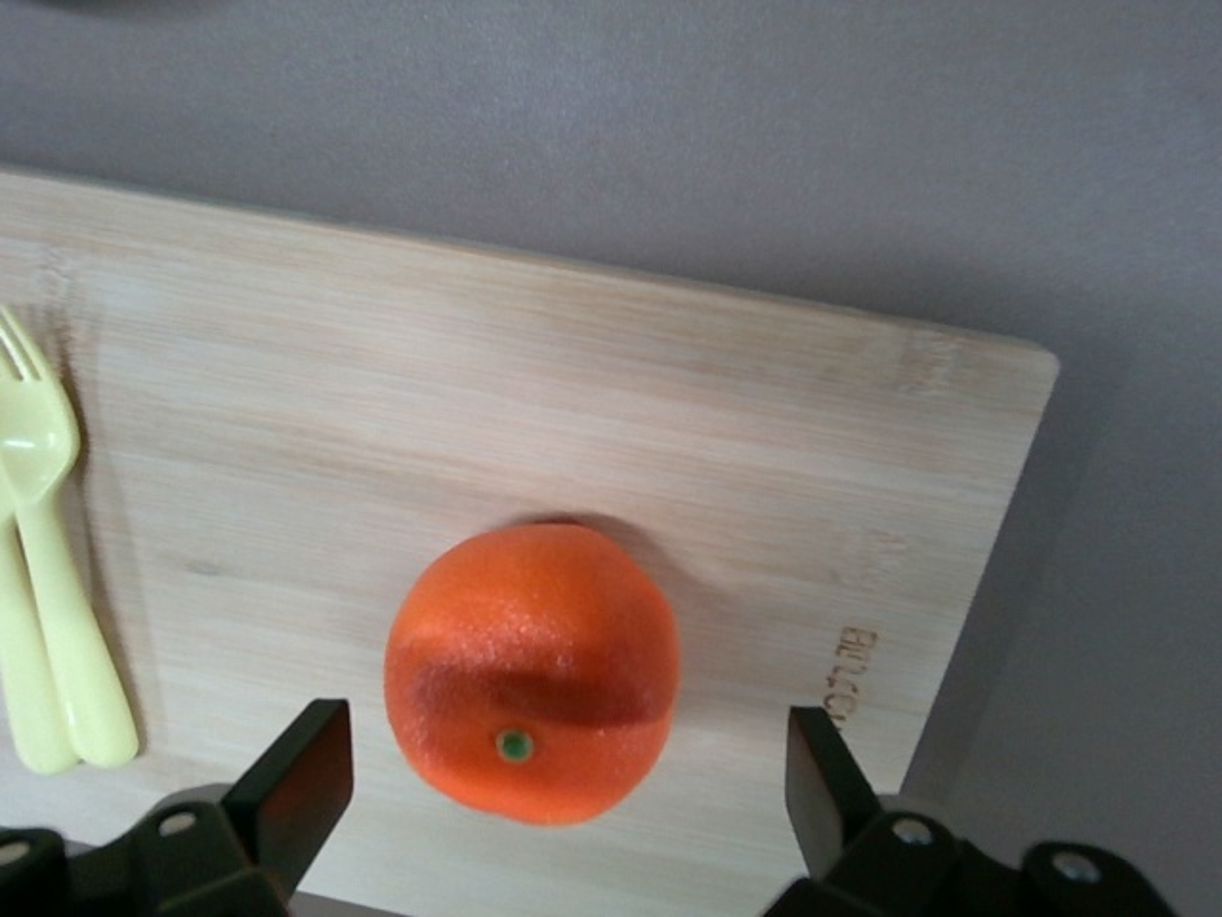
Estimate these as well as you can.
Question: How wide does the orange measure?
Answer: 0.07 metres.

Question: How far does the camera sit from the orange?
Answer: 0.16 metres.

